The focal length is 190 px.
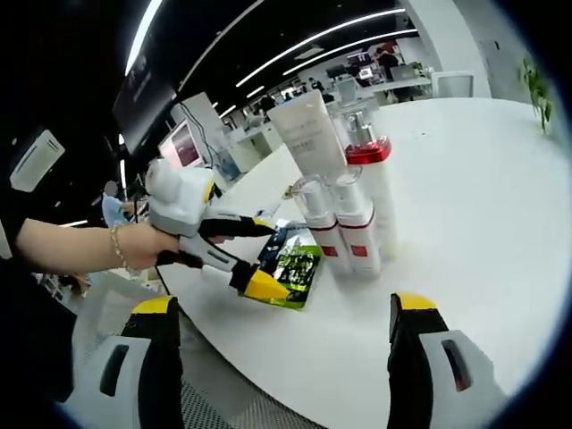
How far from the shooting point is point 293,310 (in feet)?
0.652

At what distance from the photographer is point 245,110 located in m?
4.744

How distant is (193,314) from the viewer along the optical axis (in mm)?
264

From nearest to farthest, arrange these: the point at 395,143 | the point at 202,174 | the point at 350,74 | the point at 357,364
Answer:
the point at 357,364 → the point at 202,174 → the point at 395,143 → the point at 350,74

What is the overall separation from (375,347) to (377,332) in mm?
15

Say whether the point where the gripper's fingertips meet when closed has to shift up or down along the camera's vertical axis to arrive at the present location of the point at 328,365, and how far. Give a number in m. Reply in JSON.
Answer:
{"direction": "down", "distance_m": 0.081}

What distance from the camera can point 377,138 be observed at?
13.3 cm

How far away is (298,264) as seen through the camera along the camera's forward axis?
25.1cm

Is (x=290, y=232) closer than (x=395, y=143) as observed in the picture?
Yes

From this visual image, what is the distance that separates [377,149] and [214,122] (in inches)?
174.27

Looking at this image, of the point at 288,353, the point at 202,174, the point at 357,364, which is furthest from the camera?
the point at 202,174

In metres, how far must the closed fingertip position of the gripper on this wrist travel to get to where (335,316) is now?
0.076

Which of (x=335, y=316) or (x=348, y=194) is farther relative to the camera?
(x=335, y=316)

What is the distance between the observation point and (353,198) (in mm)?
134

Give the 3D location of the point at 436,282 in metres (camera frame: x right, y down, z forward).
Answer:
(0.153, 0.067, 0.133)

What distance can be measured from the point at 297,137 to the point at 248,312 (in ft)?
0.717

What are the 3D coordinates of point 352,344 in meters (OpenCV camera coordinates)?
(0.064, 0.119, 0.136)

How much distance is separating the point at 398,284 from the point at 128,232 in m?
0.309

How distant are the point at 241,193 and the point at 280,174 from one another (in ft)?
0.479

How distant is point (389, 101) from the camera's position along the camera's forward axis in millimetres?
2166

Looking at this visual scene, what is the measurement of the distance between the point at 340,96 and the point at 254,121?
2.322 meters

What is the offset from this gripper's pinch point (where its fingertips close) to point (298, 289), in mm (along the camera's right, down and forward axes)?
(7, 35, 92)

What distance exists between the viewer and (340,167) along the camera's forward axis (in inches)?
6.73

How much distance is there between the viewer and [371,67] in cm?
304.2

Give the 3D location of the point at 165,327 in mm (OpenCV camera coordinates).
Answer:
(-54, 52, 64)

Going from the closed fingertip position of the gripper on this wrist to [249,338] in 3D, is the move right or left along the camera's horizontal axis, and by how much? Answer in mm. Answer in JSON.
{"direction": "left", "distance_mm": 51}

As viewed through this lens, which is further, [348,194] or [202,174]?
[202,174]
